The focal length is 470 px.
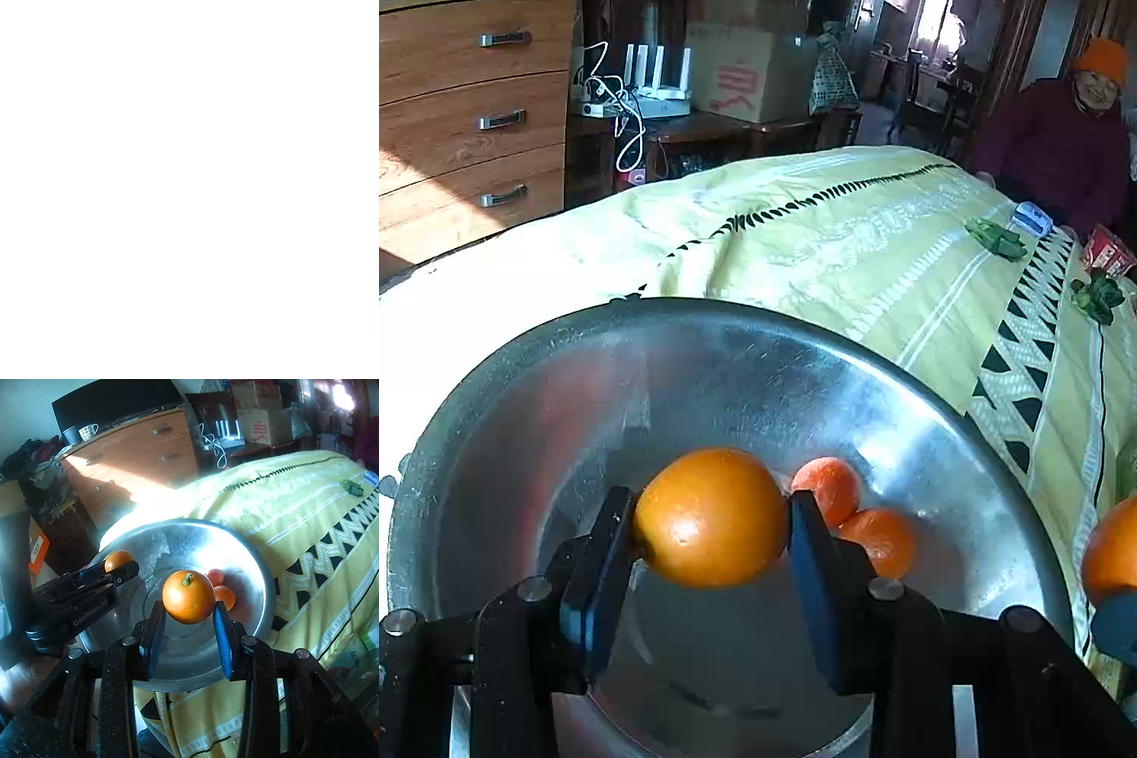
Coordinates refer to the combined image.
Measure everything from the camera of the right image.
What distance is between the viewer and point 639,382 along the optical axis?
22.8 cm

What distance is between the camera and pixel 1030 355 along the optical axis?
0.477 m

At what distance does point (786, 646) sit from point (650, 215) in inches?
16.64

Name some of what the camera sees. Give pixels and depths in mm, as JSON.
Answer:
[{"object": "yellow patterned bedspread", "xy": [871, 242], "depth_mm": 561}, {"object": "large steel bowl", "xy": [566, 409], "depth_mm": 193}, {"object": "wooden dresser", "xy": [391, 127], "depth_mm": 556}]

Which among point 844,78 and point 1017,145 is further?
point 844,78

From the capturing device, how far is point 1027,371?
456 millimetres

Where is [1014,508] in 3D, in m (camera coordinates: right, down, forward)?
(0.139, 0.068, 0.218)

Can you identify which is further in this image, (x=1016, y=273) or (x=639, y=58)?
(x=639, y=58)

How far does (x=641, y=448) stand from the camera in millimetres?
233

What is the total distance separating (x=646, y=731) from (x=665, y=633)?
0.156 ft

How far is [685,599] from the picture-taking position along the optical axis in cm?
19.5

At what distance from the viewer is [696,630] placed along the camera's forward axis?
18.8cm

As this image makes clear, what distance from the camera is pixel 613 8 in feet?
3.459

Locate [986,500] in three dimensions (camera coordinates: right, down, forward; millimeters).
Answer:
(126, 65, 230)

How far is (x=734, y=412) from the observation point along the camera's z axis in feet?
0.860

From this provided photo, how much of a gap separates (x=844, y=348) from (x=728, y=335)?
7.0 cm

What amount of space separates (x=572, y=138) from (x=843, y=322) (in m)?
0.982

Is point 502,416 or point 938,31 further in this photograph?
point 938,31
